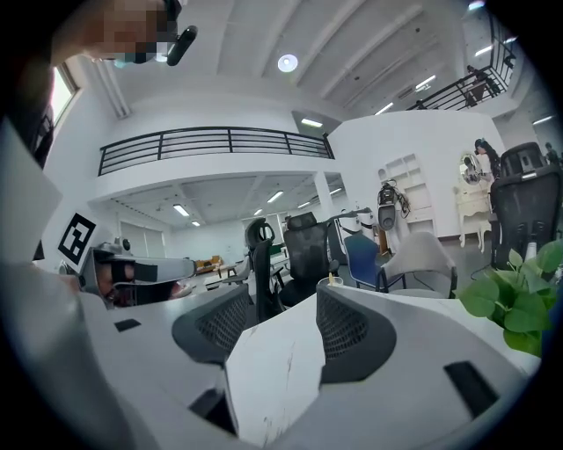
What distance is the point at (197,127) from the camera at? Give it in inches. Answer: The depth is 89.5 in.
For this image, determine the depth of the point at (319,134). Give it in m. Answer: 5.343 m from the camera.
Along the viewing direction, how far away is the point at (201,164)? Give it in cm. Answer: Roughly 213.8 cm from the viewpoint.
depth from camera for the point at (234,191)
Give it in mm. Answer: It's about 3809 mm away.
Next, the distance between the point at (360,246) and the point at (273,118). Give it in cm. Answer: My estimate is 405.4 cm.
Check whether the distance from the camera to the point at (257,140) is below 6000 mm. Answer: yes
